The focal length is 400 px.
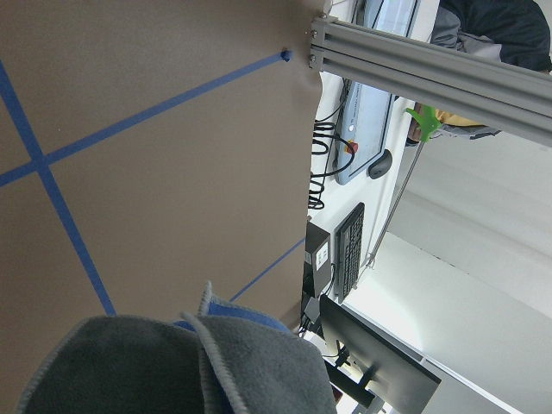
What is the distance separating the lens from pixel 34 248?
1.230ft

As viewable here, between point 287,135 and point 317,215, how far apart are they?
472 mm

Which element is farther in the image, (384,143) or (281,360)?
(384,143)

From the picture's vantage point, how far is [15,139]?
1.045 feet

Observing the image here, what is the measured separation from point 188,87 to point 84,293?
25.5cm

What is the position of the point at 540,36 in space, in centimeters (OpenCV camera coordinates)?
(81.7, -53.5, 123.3)

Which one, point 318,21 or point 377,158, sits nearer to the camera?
point 318,21

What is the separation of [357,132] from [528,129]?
56.5 centimetres

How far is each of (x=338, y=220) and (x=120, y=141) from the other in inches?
34.81

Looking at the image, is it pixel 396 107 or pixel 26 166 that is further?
pixel 396 107

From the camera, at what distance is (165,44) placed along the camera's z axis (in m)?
0.385

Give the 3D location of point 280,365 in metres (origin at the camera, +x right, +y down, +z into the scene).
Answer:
(0.002, 0.069, 0.178)

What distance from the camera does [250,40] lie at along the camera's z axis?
46.7 centimetres

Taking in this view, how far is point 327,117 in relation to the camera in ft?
2.864

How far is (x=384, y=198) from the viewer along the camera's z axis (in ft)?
4.778

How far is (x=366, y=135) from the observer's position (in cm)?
102.2

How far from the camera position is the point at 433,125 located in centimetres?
120.0

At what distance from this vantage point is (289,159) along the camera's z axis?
0.652 meters

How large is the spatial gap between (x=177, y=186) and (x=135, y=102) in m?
0.123

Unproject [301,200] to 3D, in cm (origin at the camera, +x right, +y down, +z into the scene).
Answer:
(4.7, -1.7, 74.8)

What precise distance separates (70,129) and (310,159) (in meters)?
0.425

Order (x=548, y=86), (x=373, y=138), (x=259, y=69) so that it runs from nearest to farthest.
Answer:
(x=548, y=86) < (x=259, y=69) < (x=373, y=138)

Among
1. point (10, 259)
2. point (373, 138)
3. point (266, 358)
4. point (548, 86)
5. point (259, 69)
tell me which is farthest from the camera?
point (373, 138)
